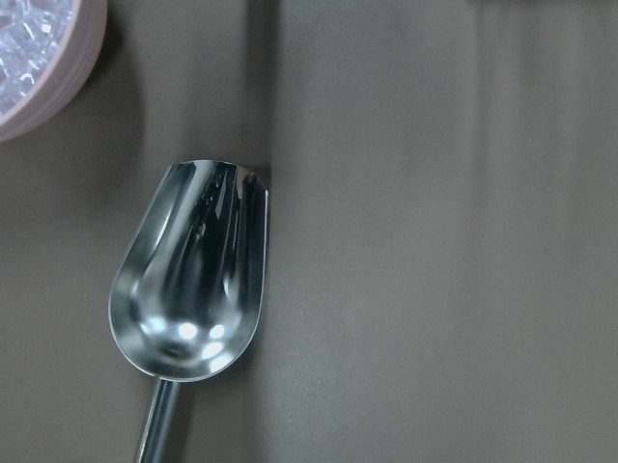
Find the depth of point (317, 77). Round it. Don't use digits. Thirty-two centimetres.
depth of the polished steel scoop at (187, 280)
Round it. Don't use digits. Thirty centimetres.
